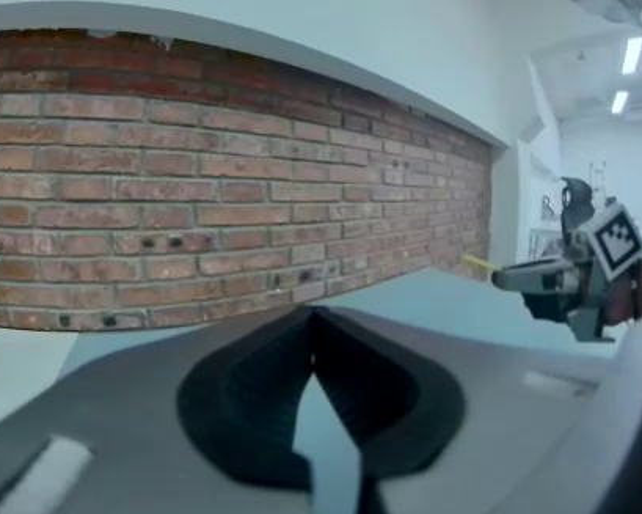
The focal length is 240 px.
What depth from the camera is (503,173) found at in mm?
1322

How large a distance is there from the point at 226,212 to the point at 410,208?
2.250 feet

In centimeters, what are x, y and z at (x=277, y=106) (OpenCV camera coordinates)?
(-11.0, -37.6, 51.5)

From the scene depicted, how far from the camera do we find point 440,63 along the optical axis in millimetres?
655

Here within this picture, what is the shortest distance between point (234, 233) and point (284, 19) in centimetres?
49.9

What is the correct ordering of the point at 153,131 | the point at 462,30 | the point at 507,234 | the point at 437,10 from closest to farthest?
the point at 153,131 → the point at 437,10 → the point at 462,30 → the point at 507,234

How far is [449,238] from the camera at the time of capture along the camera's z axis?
1.130m

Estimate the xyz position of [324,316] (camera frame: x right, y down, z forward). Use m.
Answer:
(0.001, 0.027, 0.108)

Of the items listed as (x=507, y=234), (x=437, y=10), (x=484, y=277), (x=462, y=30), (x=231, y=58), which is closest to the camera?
(x=231, y=58)

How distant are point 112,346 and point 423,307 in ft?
2.521

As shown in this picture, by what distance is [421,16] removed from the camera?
1.833 feet

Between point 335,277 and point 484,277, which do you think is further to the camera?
point 484,277

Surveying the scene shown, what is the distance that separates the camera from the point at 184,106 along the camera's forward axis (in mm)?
400

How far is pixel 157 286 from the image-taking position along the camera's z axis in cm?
47.3

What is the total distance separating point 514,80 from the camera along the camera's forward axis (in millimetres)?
1071

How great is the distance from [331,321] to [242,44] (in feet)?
1.857

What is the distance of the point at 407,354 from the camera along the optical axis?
0.077m

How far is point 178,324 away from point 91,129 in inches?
18.44

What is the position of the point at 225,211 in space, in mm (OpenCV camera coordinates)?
(-220, -98, 516)

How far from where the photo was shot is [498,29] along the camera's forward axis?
105.7 centimetres

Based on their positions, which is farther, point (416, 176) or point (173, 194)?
point (416, 176)

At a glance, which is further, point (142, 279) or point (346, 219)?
point (346, 219)

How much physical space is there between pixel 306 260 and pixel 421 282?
1.519ft
